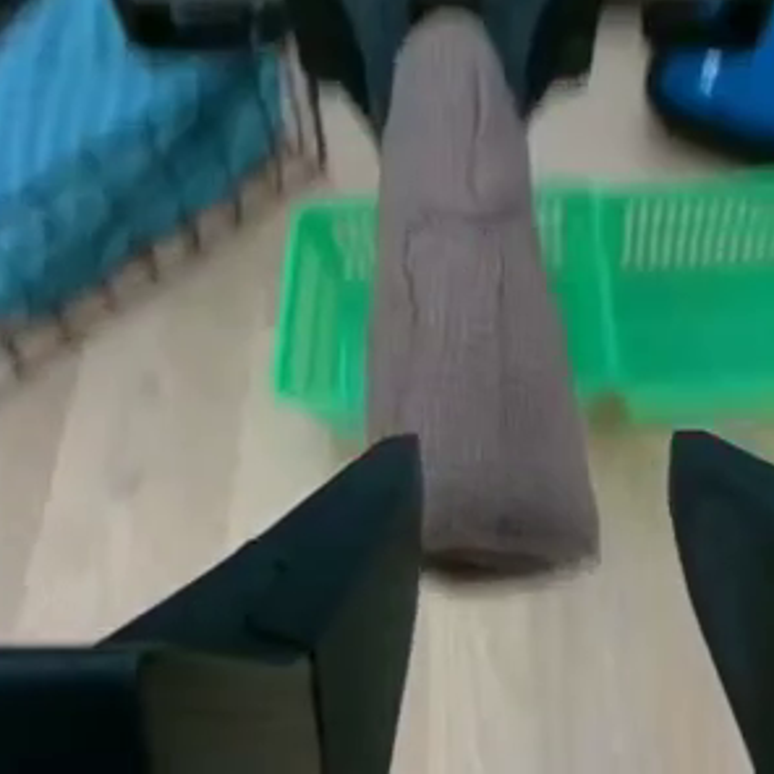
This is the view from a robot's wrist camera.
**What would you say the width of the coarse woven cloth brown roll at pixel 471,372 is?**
Probably around 3.0 centimeters.

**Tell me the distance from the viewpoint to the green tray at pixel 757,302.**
I'd say 44.5 centimeters.

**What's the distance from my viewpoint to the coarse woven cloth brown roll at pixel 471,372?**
It's roughly 13.1 centimeters from the lens.

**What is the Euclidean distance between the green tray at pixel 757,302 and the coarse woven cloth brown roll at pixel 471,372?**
approx 34.9 centimeters

